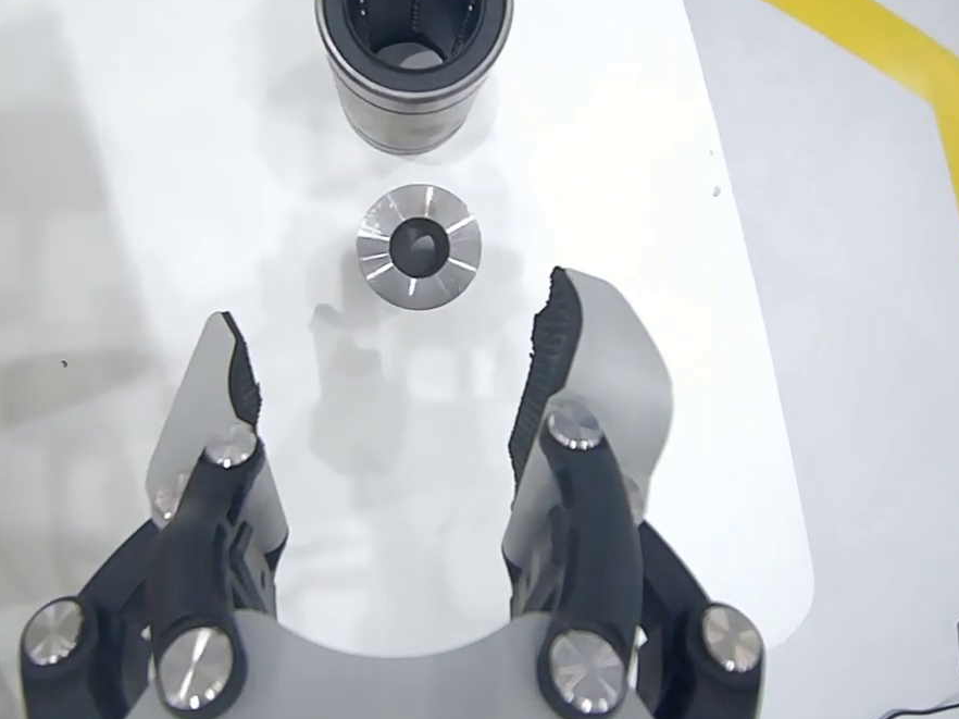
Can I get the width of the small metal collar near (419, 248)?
approx. 3.7cm
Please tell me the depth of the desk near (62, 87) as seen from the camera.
approx. 19.7cm
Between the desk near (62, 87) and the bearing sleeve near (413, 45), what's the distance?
approx. 13.8cm
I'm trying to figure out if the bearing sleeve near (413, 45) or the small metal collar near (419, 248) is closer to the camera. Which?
the small metal collar
